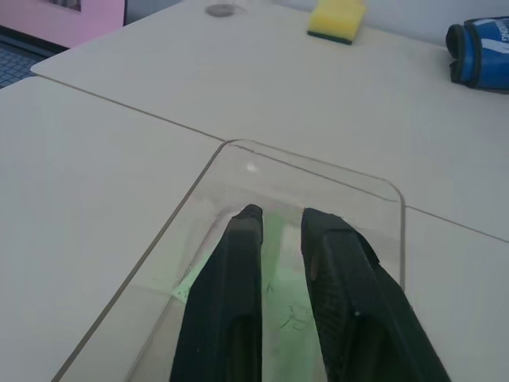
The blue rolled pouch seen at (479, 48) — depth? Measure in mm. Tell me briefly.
Approximately 408mm.

